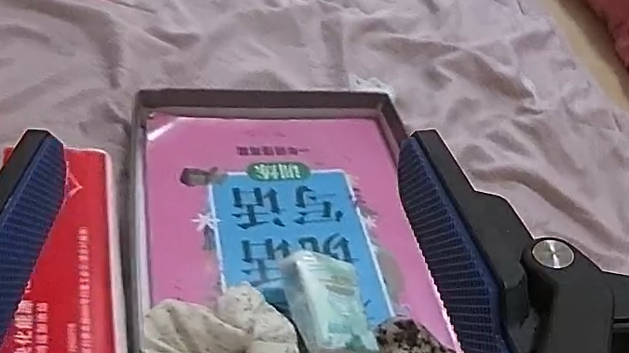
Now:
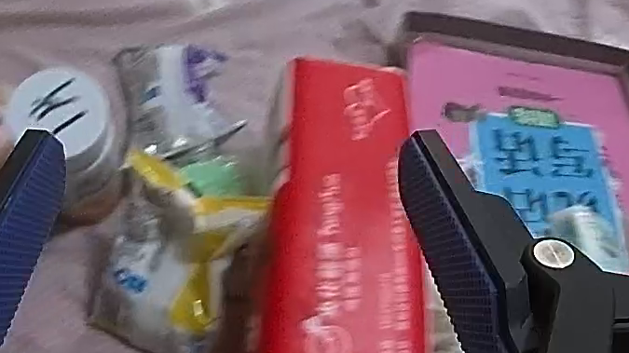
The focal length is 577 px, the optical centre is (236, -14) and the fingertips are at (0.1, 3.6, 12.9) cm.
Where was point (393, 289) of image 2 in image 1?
[79, 336]
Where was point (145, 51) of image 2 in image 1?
out of view
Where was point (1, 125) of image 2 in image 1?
out of view
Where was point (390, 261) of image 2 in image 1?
[77, 313]
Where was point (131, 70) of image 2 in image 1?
out of view
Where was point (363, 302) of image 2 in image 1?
[51, 347]
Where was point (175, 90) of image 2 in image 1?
out of view
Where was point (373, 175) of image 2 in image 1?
[67, 241]
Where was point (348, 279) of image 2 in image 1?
[39, 329]
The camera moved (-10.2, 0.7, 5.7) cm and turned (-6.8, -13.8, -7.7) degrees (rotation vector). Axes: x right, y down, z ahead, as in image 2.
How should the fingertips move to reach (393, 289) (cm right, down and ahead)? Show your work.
Match in image 1: (79, 336)
Lens distortion: too large to triangulate
Depth by eye ~ 21.0 cm
Right of the camera ~ 6.6 cm
Down from the camera ~ 12.6 cm
Offset = (right, down, depth) - fingertips = (6.6, 12.6, 21.0) - (0.1, 3.6, 12.9) = (6.5, 9.0, 8.1) cm
If I closed now, would that point be between the fingertips? no
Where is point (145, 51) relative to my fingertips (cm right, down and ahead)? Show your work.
Match in image 1: out of view, so can't triangulate
Depth by eye ~ 38.9 cm
Right of the camera = (x - centre x) * depth / focal length = (145 - 236) * 38.9 / 577 = -6.1 cm
Down from the camera = (y - centre y) * depth / focal length = (51 - (-14)) * 38.9 / 577 = 4.4 cm
Offset = (right, down, depth) - fingertips = (-6.1, 4.4, 38.9) - (0.1, 3.6, 12.9) = (-6.2, 0.8, 26.0) cm
If I closed now, would that point be between the fingertips? no
